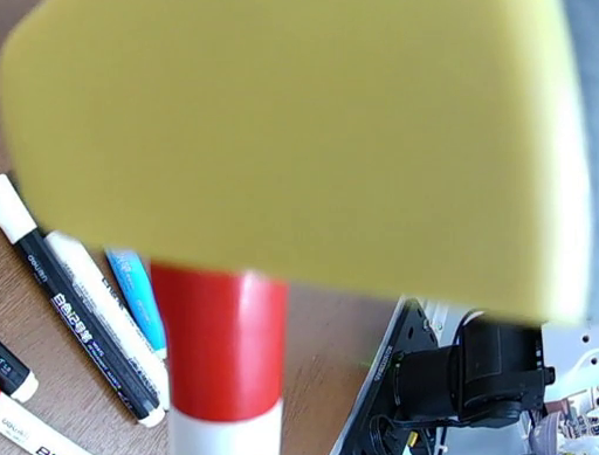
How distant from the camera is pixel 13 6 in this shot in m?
0.238

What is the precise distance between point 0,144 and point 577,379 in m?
0.404

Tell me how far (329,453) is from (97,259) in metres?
0.217

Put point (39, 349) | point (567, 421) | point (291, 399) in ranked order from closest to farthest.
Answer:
point (39, 349) → point (291, 399) → point (567, 421)

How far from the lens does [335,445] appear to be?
0.339m

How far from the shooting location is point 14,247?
0.673 feet

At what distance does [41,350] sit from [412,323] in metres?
0.352

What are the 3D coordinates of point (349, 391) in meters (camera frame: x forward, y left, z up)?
(0.371, -0.041, -0.126)

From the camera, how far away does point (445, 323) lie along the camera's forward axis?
546 millimetres

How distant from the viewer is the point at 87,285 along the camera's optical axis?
0.217 m

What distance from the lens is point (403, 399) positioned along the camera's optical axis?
390 millimetres

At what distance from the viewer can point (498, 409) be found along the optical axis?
329mm

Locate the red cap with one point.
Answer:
(219, 343)

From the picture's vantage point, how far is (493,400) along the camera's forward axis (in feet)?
1.086

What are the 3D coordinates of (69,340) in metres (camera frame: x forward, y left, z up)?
(0.213, 0.109, -0.053)

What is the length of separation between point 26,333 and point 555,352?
347 millimetres

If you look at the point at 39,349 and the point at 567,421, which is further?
the point at 567,421

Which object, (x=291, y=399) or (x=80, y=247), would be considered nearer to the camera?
(x=80, y=247)

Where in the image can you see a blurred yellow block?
(290, 109)
